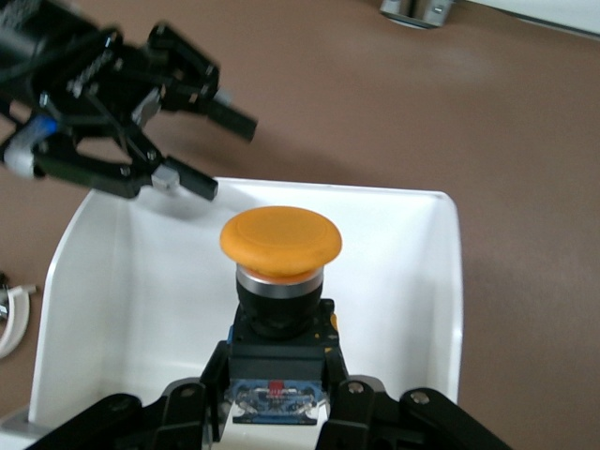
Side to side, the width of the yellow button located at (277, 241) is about 1.5 inches.
